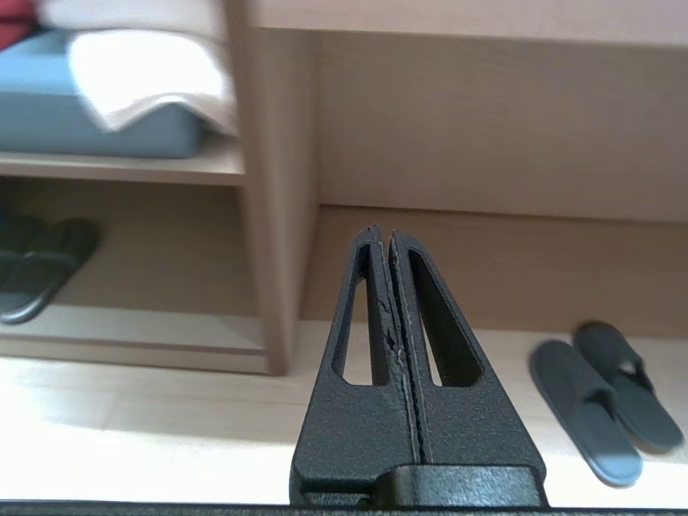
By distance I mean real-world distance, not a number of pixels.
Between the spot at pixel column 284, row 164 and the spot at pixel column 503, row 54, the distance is 22.8 in.
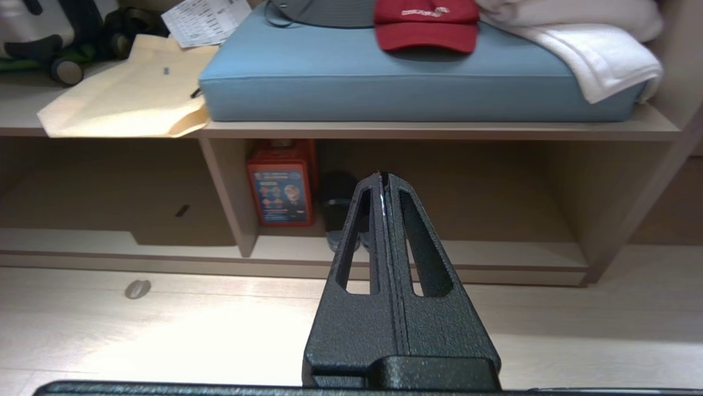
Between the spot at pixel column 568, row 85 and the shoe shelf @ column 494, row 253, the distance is 16.5 in.
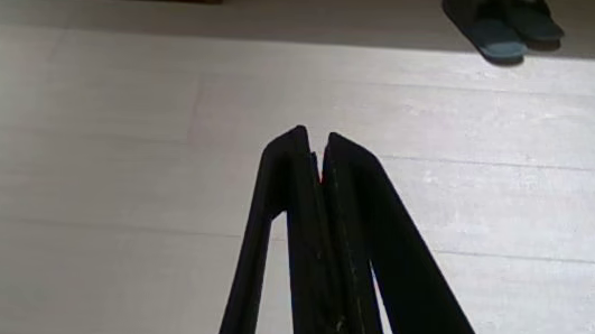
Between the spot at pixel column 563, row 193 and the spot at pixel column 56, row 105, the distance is 32.7 in.
